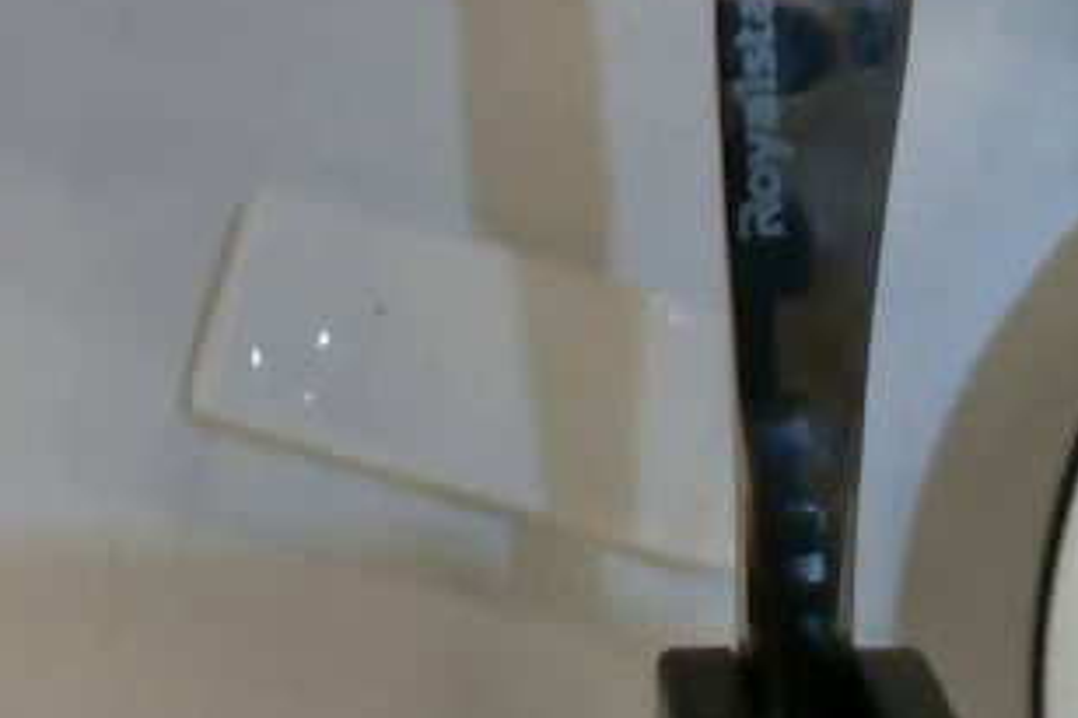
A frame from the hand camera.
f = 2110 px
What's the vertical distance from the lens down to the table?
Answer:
It's 0.278 m up.
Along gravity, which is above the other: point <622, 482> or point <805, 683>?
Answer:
It's point <805, 683>.
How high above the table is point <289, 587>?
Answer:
It's 0.000 m up.
